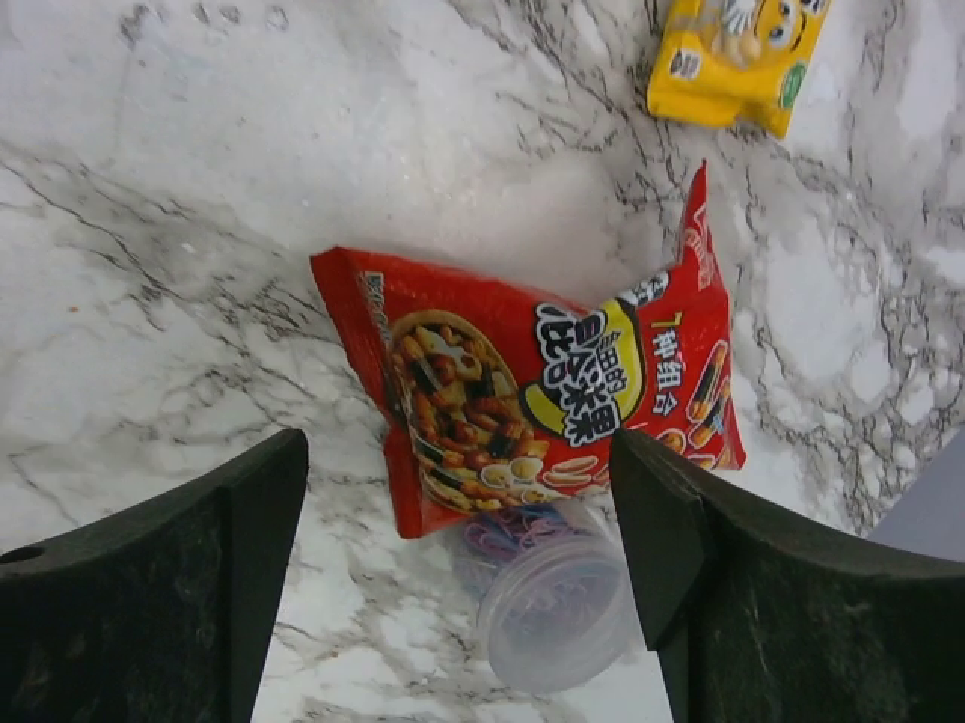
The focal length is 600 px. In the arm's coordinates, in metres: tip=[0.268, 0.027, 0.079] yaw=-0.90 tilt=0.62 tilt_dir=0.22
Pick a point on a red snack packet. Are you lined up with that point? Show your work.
Red snack packet: pixel (504, 384)
Spot straight below the gripper: (435, 402)
Offset right in the picture ≈ 0.018 m
Offset up in the picture ≈ 0.008 m
Picture right, in the arm's axes = (cos(yaw), sin(yaw)) = (cos(-0.90), sin(-0.90)) = (0.622, -0.783)
Picture up, in the arm's axes = (-sin(yaw), cos(yaw)) = (0.783, 0.622)
Move = offset right × picture right + offset up × picture up = 0.018 × (0.622, -0.783) + 0.008 × (0.783, 0.622) = (0.017, -0.009) m
Target = tip + move = (0.268, 0.027) + (0.017, -0.009) = (0.285, 0.018) m
Distance to move = √(0.017² + (-0.009)²) = 0.019 m
Lined up (within 0.02 m)? 0.019 < 0.02, so yes
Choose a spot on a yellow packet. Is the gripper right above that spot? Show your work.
Yellow packet: pixel (732, 61)
Spot straight below the gripper: (435, 402)
Offset right in the picture ≈ 0.100 m
Offset up in the picture ≈ 0.097 m
Picture right, in the arm's axes = (cos(yaw), sin(yaw)) = (cos(-0.90), sin(-0.90)) = (0.622, -0.783)
Picture up, in the arm's axes = (-sin(yaw), cos(yaw)) = (0.783, 0.622)
Move = offset right × picture right + offset up × picture up = 0.100 × (0.622, -0.783) + 0.097 × (0.783, 0.622) = (0.138, -0.018) m
Target = tip + move = (0.268, 0.027) + (0.138, -0.018) = (0.406, 0.009) m
Distance to move = √(0.138² + (-0.018)²) = 0.139 m
Lined up (within 0.02 m)? 0.139 ≥ 0.02, so no
